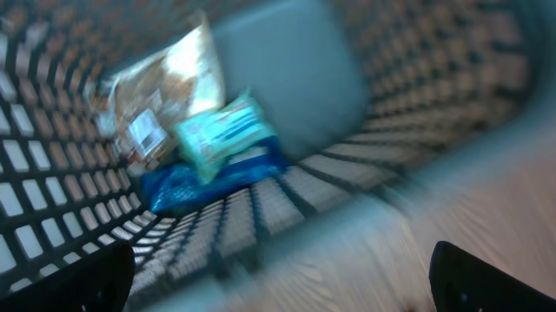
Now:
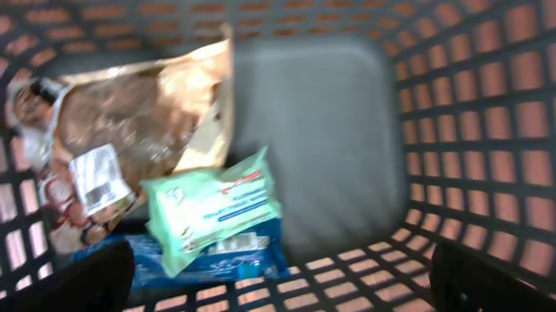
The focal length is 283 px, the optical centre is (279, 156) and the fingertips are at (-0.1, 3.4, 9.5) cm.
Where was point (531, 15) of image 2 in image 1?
out of view
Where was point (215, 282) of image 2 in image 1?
[239, 186]
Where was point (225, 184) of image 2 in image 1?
[224, 113]
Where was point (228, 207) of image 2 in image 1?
[230, 128]
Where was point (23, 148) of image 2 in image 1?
[101, 124]
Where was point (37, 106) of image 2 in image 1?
[102, 98]
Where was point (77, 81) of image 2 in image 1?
[120, 76]
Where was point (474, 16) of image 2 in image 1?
out of view
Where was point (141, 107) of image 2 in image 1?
[160, 81]
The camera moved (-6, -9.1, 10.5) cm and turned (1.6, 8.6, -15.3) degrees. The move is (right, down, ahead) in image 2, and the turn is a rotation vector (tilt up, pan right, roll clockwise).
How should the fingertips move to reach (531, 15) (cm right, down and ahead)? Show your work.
In image 1: out of view, so can't triangulate
Depth by eye ≈ 19.0 cm
Right of the camera ≈ 17.1 cm
Down from the camera ≈ -9.6 cm
From the fingertips = (right, down, depth) − fingertips = (17.1, -9.6, 19.0) − (-0.1, 3.4, 9.5) = (17.2, -13.0, 9.5) cm
Is that point where the fingertips would close? no
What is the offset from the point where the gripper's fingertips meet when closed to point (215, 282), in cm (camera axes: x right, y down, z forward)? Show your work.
In image 1: (239, 186)
Lens distortion: small
With the camera's turn undone = (239, 186) rotated by (-1.6, -8.6, 15.3) degrees = (187, 177)
Shift in y = 177 − 282 = -105 px
Pixels from centre = 177 − 156 = 21 px
Depth = (focal length × move down − pixels from centre × move ahead) ÷ shift = (283 × (-9.1) − 21 × 10.5) ÷ (-105) = (-2575.3 − 220.5) ÷ (-105) = -2795.8 ÷ (-105) = 26.6 cm
Right of the camera = (x − centre x) × depth ÷ focal length = (215 − 279) × 26.6 ÷ 283 = -6.0 cm
Down from the camera = (y − centre y) × depth ÷ focal length = (282 − 156) × 26.6 ÷ 283 = 11.8 cm
From the fingertips = (right, down, depth) − fingertips = (-6.0, 11.8, 26.6) − (-0.1, 3.4, 9.5) = (-5.9, 8.4, 17.1) cm
Is that point where the fingertips would close? no
